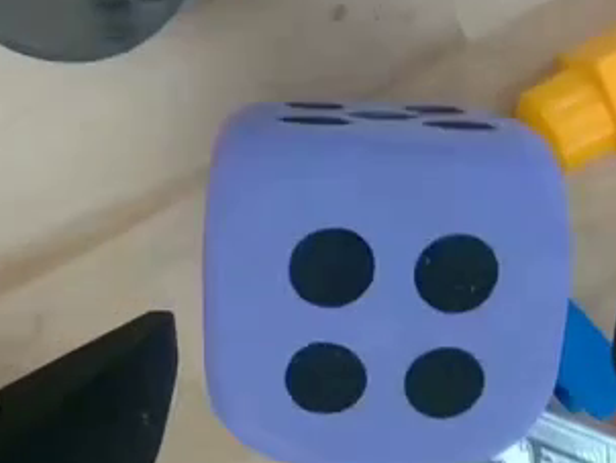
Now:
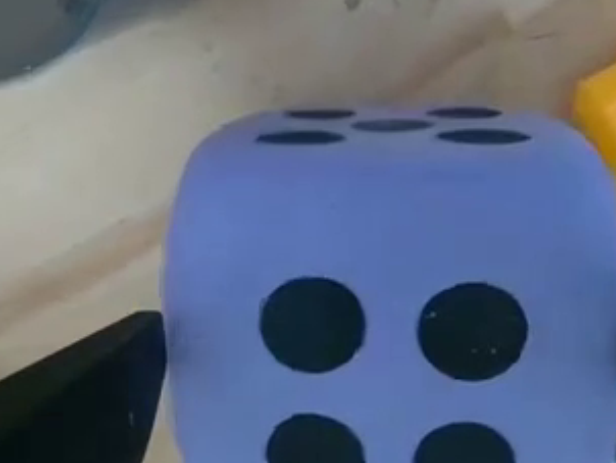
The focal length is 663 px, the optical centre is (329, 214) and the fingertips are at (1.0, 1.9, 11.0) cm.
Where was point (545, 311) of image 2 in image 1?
[513, 260]
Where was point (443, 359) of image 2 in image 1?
[433, 295]
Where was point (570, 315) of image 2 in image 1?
[532, 264]
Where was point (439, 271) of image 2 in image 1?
[433, 223]
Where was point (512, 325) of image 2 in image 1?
[488, 268]
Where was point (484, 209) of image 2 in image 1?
[468, 177]
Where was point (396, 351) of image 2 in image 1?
[397, 289]
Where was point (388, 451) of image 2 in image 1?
[385, 373]
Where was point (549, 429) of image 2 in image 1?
[511, 355]
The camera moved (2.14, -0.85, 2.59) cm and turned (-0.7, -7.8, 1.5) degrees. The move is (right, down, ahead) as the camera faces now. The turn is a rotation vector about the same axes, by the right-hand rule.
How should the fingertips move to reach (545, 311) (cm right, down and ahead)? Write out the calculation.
In image 1: (513, 260)
Lens distortion: small
Corrected for the turn = (513, 260) rotated by (0.7, 7.8, -1.5) degrees = (616, 248)
Parallax in x = 616 − 545 = 71 px
Pixels from centre = 616 − 329 = 287 px
Depth = (focal length × move right − pixels from centre × move ahead) / parallax = (663 × 2.14 − 287 × 2.59) / 71 = (1418.82 − 743.33) / 71 = 675.49 / 71 = 9.5 cm
Right of the camera = (x − centre x) × depth / focal length = (545 − 329) × 9.5 / 663 = 3.1 cm
Down from the camera = (y − centre y) × depth / focal length = (311 − 214) × 9.5 / 663 = 1.4 cm
Offset = (right, down, depth) − fingertips = (3.1, 1.4, 9.5) − (1.0, 1.9, 11.0) = (2.1, -0.5, -1.5) cm
If I closed now, would that point be between the fingertips? maybe
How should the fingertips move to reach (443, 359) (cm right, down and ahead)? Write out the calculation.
In image 1: (433, 295)
Lens distortion: small
Corrected for the turn = (433, 295) rotated by (0.7, 7.8, -1.5) degrees = (530, 285)
Parallax in x = 530 − 443 = 87 px
Pixels from centre = 530 − 329 = 201 px
Depth = (focal length × move right − pixels from centre × move ahead) / parallax = (663 × 2.14 − 201 × 2.59) / 87 = (1418.82 − 520.59) / 87 = 898.23 / 87 = 10.3 cm
Right of the camera = (x − centre x) × depth / focal length = (443 − 329) × 10.3 / 663 = 1.8 cm
Down from the camera = (y − centre y) × depth / focal length = (359 − 214) × 10.3 / 663 = 2.3 cm
Offset = (right, down, depth) − fingertips = (1.8, 2.3, 10.3) − (1.0, 1.9, 11.0) = (0.8, 0.4, -0.7) cm
If I closed now, would that point be between the fingertips? yes
